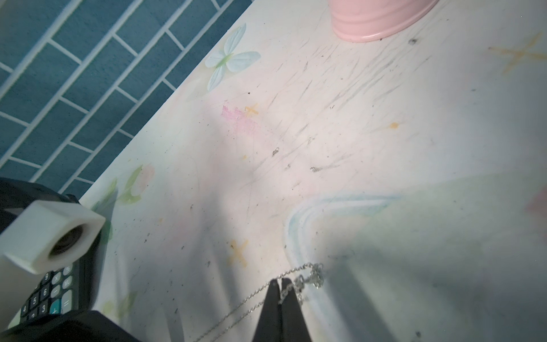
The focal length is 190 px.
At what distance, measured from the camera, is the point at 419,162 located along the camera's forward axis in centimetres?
11.7

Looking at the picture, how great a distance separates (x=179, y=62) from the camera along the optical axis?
0.35 metres

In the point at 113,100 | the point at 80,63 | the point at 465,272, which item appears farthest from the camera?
the point at 113,100

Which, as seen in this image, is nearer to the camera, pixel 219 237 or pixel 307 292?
pixel 307 292

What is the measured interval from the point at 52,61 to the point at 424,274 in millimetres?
473

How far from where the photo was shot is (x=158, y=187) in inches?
9.18

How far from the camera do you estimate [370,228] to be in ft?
0.38

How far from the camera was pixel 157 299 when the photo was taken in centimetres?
16.9

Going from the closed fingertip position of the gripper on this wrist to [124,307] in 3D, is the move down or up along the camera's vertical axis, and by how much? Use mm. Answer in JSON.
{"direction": "down", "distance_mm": 66}

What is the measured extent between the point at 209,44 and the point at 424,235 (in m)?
0.42

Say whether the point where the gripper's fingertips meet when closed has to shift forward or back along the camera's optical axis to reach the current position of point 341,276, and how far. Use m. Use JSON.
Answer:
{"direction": "forward", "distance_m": 0.019}

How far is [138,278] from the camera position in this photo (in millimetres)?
191

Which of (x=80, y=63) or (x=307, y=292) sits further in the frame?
(x=80, y=63)

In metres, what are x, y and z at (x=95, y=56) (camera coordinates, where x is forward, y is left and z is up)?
(0.290, 0.274, 0.171)

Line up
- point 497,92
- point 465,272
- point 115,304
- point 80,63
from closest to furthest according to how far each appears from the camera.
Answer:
point 465,272, point 497,92, point 115,304, point 80,63

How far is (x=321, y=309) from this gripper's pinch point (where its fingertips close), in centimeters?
3.8

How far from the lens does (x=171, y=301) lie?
162 mm

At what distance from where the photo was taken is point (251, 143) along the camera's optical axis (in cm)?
18.9

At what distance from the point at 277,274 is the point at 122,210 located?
0.24m

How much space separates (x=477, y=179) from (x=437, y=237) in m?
0.04

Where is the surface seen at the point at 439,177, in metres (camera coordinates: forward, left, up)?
(0.110, -0.094, 0.000)

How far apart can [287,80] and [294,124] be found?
0.06 m

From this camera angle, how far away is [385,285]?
0.340 feet

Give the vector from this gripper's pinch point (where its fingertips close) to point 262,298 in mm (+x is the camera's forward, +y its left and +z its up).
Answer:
(34, 10, -26)

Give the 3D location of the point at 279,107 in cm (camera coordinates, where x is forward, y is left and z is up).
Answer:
(19.0, -0.4, 6.4)

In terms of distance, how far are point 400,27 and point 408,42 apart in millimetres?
14

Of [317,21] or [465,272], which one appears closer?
[465,272]
